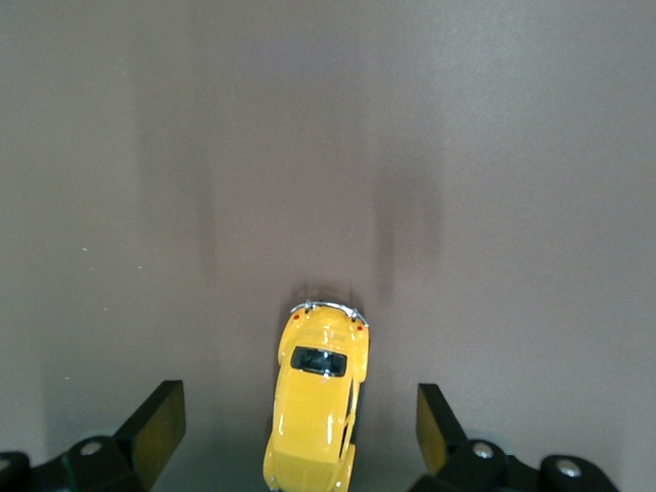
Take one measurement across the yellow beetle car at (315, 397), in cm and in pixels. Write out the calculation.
True size: about 3.8 cm
Endpoints: (275, 393), (357, 403)
Size in pixels = sqrt((357 - 275)^2 + (403 - 393)^2) = 83 px
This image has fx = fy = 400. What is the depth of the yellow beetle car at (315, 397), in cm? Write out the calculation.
Distance from the camera = focal length * true size / size in pixels = 400 * 3.8 / 83 = 18.3 cm
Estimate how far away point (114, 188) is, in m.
0.215
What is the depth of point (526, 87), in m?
0.183
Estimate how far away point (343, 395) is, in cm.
17.8
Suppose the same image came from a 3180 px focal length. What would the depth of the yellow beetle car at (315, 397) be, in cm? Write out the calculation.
Distance from the camera = focal length * true size / size in pixels = 3180 * 3.8 / 83 = 145.6 cm
